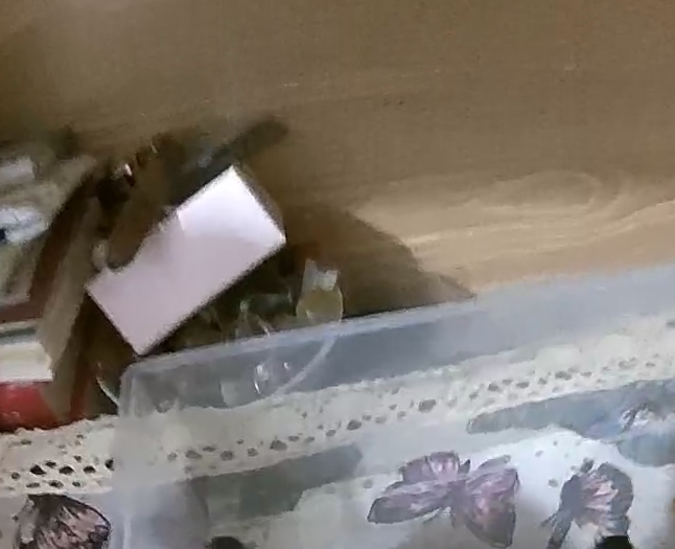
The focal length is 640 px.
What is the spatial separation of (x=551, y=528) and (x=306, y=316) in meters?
0.12

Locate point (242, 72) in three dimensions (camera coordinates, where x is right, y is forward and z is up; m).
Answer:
(-0.042, 0.268, 0.088)

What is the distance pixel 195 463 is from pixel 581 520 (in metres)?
0.14

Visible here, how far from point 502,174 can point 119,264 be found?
19.0cm

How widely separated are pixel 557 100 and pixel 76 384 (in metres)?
0.24

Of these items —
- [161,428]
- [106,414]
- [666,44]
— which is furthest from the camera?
[666,44]

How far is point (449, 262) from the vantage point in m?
0.33

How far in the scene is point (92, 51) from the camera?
252 mm

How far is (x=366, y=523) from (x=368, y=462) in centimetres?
2.8

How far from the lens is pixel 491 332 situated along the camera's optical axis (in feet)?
0.72

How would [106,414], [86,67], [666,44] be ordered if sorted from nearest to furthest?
[106,414] → [86,67] → [666,44]

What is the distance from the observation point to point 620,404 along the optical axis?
255 mm

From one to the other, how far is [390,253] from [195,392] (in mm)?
146

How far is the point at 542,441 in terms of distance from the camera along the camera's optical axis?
24.4cm

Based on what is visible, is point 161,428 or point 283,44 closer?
point 161,428

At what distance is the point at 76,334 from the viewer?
22.7 cm

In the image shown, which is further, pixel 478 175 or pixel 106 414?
pixel 478 175

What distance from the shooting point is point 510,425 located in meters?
0.25

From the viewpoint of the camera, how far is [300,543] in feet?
0.72

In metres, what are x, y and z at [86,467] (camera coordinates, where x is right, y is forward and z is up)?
(-0.097, 0.222, -0.069)

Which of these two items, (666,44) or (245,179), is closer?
(245,179)

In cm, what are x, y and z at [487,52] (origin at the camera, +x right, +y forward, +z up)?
(6.4, 27.5, 10.2)

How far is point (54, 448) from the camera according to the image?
216 mm
